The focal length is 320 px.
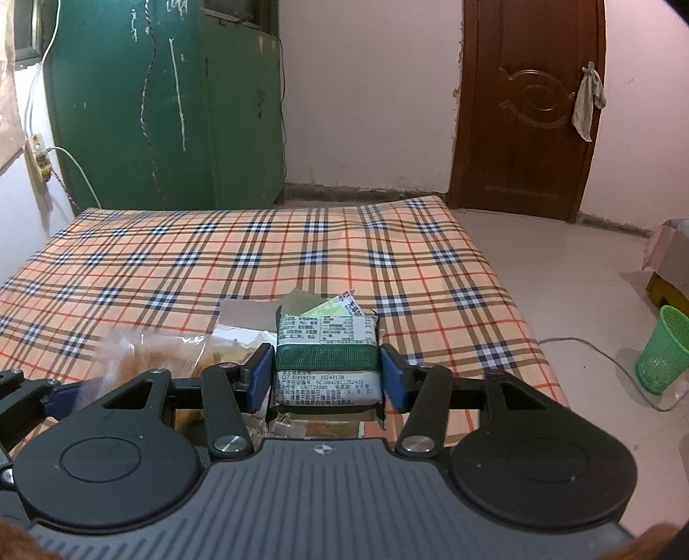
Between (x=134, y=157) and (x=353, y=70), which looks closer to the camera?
(x=134, y=157)

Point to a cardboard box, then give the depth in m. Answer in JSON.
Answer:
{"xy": [246, 312], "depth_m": 0.342}

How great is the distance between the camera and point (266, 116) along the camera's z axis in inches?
44.15

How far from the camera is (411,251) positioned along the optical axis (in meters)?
0.472

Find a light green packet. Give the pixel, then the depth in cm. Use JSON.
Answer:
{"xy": [332, 306], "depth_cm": 29.6}

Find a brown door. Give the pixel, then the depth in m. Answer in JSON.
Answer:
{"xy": [526, 108], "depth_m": 1.239}

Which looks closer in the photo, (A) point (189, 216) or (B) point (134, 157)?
(A) point (189, 216)

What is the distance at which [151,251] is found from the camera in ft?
1.573

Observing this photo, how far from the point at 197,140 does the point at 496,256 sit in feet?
4.015

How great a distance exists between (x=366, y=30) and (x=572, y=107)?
1.177m

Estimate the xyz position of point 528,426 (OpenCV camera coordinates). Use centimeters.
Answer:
(4.5, 3.4, 5.3)

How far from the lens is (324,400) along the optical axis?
0.372ft

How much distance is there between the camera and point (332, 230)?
20.49 inches

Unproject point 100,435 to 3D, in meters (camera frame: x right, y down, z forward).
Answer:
(-0.047, 0.034, 0.047)

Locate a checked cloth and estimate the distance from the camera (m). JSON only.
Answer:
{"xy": [215, 259], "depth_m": 0.460}

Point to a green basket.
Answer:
(665, 353)

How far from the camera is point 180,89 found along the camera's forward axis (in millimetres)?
626

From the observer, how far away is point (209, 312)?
0.366m

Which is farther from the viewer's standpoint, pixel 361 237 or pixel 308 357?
pixel 361 237

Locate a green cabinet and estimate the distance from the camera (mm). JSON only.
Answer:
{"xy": [151, 108], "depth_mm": 650}

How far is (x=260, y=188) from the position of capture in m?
1.181

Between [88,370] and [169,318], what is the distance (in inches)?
4.84

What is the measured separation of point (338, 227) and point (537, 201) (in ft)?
5.224
